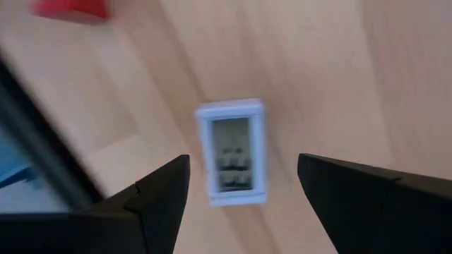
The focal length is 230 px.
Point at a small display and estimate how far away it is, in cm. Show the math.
Pixel: (231, 129)
Edge pixels: (216, 156), (250, 153)
Span in the image = sqrt((250 - 216)**2 + (156 - 153)**2) = 34 px
Actual span ~ 2.0 cm
Distance from the camera = focal length * actual span / span in the image = 230 * 2.0 / 34 = 13.5 cm
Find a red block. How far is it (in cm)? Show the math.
Pixel: (87, 11)
Edge pixels: (33, 11), (108, 11)
Span in the image = 108 - 33 = 75 px
Actual span ~ 3.5 cm
Distance from the camera = focal length * actual span / span in the image = 230 * 3.5 / 75 = 10.7 cm
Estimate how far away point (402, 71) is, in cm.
13.0
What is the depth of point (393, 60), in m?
0.128
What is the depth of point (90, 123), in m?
0.140
